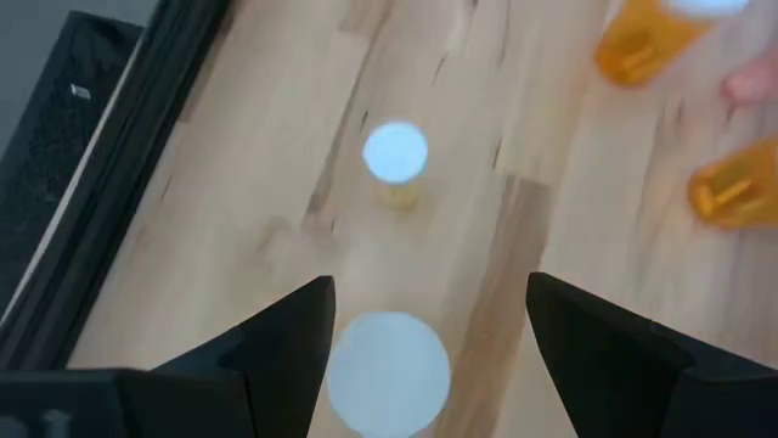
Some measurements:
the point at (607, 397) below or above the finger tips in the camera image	below
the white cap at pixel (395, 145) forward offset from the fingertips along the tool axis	6.9 cm
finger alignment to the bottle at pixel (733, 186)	17.2 cm to the right, 0.2 cm up
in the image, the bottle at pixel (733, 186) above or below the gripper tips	above
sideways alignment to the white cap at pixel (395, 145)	0.9 cm to the left
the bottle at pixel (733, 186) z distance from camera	20.9 cm
